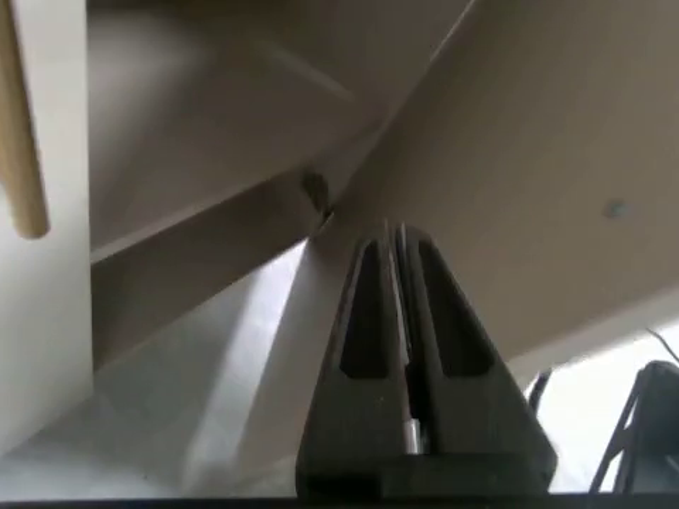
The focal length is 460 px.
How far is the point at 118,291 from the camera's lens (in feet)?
1.948

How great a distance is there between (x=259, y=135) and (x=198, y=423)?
0.454 meters

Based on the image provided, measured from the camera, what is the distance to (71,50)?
168 millimetres

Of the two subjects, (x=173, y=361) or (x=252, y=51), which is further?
(x=173, y=361)

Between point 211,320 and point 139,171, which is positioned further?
point 211,320

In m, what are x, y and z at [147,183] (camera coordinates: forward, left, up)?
(0.372, 0.153, 0.057)

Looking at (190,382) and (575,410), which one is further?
(575,410)

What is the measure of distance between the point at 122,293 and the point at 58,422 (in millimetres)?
196

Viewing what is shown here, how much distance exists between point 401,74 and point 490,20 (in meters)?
0.119

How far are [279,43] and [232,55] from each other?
74 mm

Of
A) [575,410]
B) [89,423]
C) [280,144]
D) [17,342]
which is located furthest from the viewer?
[575,410]

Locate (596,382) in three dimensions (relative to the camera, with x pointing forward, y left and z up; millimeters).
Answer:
(1130, -655, -327)

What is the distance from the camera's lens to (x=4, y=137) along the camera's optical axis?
0.157 meters

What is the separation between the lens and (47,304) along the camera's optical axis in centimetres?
30.4

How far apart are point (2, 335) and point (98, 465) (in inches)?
15.94

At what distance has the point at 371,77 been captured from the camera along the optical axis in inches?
21.14

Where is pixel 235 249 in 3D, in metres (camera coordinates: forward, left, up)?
(0.698, 0.156, 0.007)

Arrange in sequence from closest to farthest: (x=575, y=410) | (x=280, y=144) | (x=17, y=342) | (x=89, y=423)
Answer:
(x=17, y=342) → (x=280, y=144) → (x=89, y=423) → (x=575, y=410)

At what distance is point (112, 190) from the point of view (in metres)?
0.354

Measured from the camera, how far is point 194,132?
0.418 m

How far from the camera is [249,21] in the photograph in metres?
0.539

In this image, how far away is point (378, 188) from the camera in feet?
1.775

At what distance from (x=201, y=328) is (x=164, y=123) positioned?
1.318 feet
